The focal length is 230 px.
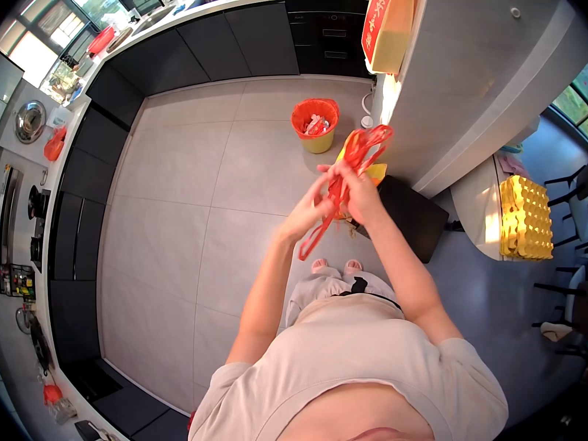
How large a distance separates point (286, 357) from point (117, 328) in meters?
2.11

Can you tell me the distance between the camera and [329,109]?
1243 millimetres

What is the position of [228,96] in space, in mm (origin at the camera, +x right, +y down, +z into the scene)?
(-590, -1110, 1753)

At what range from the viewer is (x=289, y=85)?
1.64 metres

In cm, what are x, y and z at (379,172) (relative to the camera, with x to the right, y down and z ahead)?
(34.4, -19.5, 85.9)

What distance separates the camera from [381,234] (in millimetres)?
372

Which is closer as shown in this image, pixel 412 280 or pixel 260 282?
pixel 412 280

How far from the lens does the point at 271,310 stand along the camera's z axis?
1.327 feet

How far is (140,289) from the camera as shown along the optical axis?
149.9cm

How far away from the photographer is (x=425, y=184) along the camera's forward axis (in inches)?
40.60

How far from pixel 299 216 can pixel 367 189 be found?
0.14 m

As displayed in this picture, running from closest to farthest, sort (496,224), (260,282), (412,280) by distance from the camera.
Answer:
(412,280)
(260,282)
(496,224)

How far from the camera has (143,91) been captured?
1.70 m

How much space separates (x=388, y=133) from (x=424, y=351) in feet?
1.13

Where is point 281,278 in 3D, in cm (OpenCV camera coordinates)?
(-2.5, 11.2, 42.9)

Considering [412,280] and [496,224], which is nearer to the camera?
[412,280]

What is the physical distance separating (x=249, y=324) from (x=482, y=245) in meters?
0.97

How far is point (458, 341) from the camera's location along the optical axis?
21.3 cm

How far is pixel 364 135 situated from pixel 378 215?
13.6 centimetres

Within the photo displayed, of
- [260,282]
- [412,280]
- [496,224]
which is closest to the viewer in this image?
[412,280]

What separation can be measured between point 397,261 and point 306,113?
4.096ft

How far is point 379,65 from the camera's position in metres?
0.48
